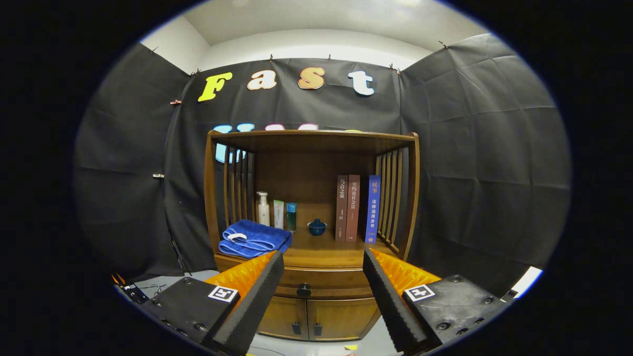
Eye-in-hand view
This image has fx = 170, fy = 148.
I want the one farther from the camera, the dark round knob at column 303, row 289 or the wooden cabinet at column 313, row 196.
wooden cabinet
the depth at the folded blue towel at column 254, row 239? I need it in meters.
0.446
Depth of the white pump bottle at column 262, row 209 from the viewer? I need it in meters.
0.640
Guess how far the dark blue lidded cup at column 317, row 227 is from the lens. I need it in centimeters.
62.5
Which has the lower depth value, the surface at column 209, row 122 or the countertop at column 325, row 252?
countertop at column 325, row 252
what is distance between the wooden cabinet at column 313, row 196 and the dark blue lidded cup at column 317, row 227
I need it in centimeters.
17.2
